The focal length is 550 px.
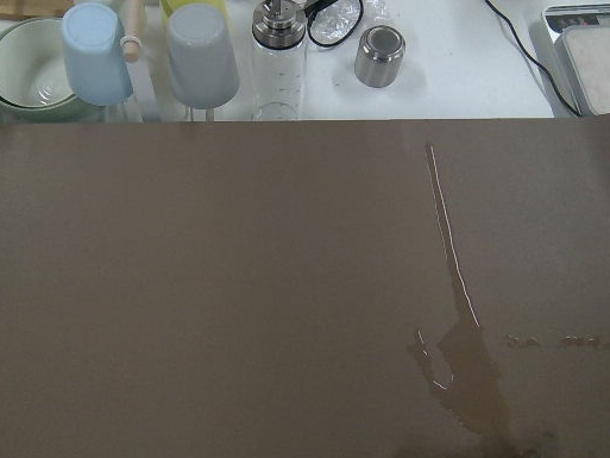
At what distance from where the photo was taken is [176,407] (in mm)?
445

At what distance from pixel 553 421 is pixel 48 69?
0.666m

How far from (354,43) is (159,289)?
440 mm

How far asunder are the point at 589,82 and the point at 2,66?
698 millimetres

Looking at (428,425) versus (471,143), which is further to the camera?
(471,143)

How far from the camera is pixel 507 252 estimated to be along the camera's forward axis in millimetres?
522

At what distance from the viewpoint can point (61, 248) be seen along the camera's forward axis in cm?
49.3

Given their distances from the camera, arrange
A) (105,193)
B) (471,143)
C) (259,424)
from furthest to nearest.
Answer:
(471,143) > (105,193) > (259,424)

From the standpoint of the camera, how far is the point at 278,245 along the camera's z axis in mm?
508

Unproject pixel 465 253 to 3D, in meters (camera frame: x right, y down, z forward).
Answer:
(0.149, 0.023, 0.519)

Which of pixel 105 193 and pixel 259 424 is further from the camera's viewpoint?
pixel 105 193

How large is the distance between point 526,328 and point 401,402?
133 millimetres

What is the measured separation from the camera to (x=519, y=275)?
51.3 centimetres

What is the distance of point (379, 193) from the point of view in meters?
0.538

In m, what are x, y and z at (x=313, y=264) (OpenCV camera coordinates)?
(0.008, 0.033, 0.503)

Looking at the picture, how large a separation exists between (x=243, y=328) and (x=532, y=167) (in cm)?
32.8

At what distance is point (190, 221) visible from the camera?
20.14 inches

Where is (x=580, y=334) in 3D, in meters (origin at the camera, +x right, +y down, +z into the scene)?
(0.245, 0.094, 0.495)

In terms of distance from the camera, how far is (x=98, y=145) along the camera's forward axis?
535 mm

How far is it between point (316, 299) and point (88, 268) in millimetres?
205

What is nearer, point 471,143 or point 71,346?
point 71,346

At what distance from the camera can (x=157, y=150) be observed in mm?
537

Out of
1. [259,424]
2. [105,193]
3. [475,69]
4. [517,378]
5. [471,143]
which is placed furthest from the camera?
[475,69]
